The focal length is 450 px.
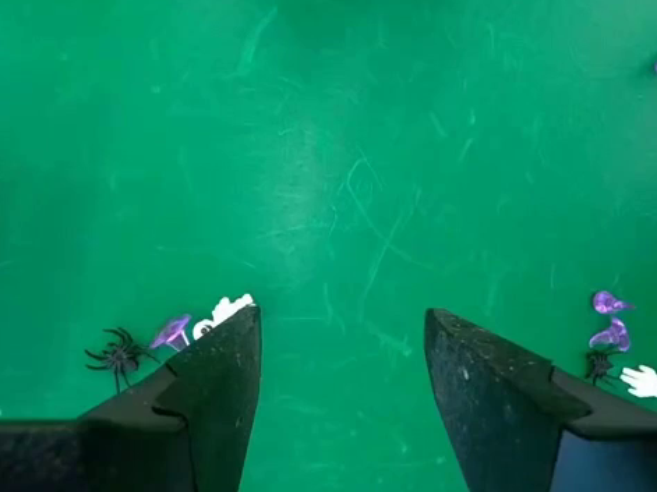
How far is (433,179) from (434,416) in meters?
0.144

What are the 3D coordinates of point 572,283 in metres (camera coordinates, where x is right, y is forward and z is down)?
(0.161, 0.306, 0.025)

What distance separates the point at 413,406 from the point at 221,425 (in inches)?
8.87

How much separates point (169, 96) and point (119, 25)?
41 mm

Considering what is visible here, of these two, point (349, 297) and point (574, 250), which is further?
point (574, 250)

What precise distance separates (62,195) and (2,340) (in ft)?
0.245

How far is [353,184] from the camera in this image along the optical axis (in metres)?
0.256

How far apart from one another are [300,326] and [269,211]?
6.6 centimetres

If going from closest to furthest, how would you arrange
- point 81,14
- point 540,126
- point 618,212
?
point 81,14
point 540,126
point 618,212

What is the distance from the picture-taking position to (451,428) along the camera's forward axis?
0.093 meters

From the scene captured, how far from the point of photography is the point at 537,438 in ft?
0.213

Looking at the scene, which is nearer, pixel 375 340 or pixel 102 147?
pixel 102 147

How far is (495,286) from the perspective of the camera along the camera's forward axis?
288 millimetres

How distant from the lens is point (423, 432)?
0.277 m

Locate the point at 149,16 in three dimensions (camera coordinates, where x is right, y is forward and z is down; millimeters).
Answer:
(-89, 219, -115)

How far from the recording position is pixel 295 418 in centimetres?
25.1

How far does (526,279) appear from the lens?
0.295 meters

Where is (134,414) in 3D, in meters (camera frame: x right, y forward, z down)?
(-0.025, 0.057, 0.022)

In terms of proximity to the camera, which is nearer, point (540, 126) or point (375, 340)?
point (375, 340)

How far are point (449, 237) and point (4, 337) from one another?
24.3cm

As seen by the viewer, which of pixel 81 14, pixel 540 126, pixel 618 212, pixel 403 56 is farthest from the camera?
pixel 618 212

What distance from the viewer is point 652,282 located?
0.327 metres

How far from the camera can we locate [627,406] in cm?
6.5
